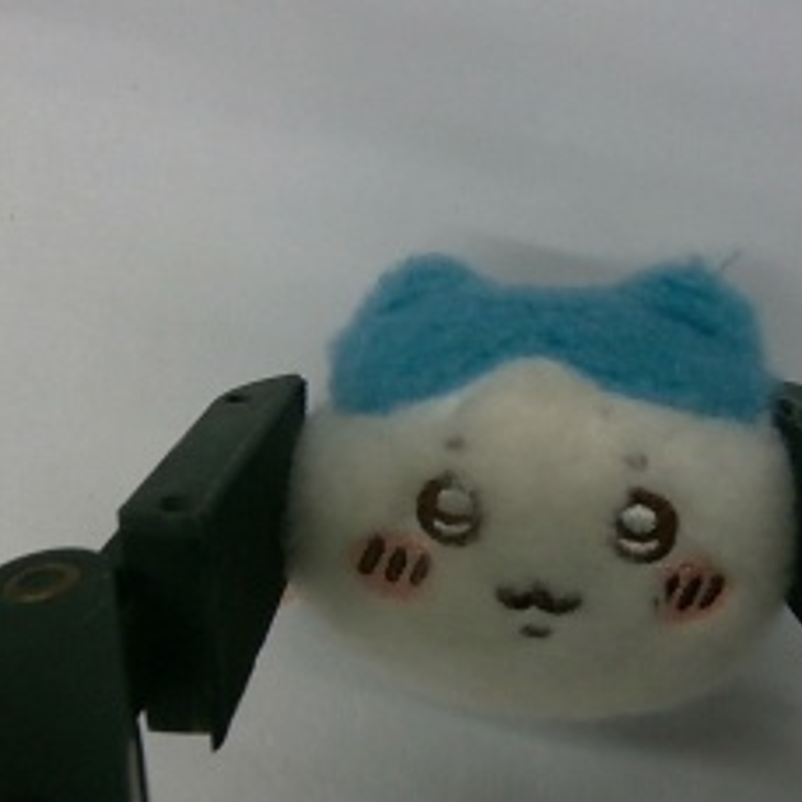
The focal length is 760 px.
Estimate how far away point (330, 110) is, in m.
0.121
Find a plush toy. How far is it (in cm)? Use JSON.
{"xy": [541, 541], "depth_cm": 6.7}
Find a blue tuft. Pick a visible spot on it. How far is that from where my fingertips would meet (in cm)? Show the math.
Where the fingertips would meet: at (521, 425), depth ≈ 11.2 cm
Blue tuft: at (656, 334), depth ≈ 6.9 cm
Forward = object depth - fingertip depth = 6.9 - 11.2 = -4.3 cm
Right of the fingertips ≈ 0.9 cm
Down from the fingertips ≈ -1.1 cm
Total distance = √(forward² + right² + down²) = √((-4.3)² + 0.9² + (-1.1)²) = 4.5 cm
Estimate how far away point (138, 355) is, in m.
0.123
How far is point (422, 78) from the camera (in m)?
0.120
